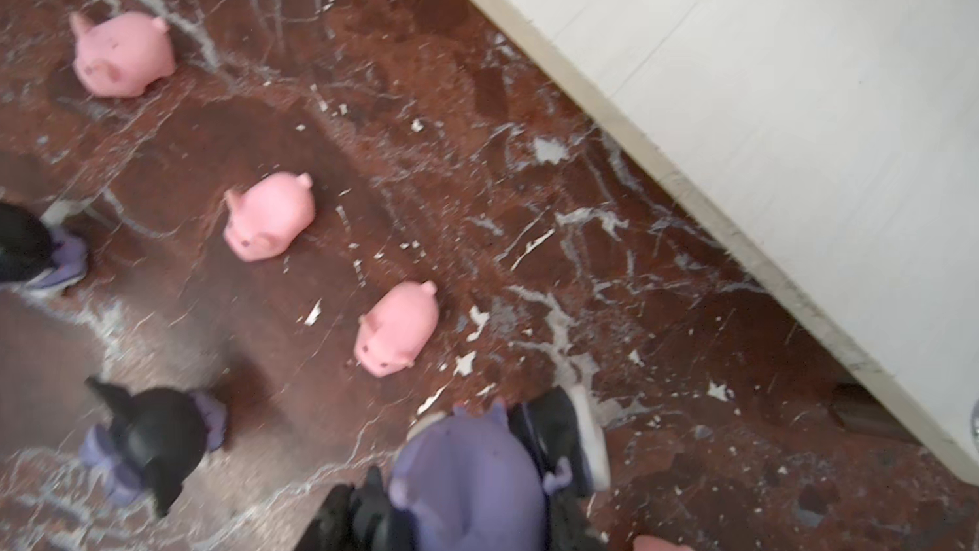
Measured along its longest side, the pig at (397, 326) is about 2 inches.
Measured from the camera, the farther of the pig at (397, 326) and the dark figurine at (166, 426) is the pig.
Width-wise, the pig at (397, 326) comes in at 1 inch.
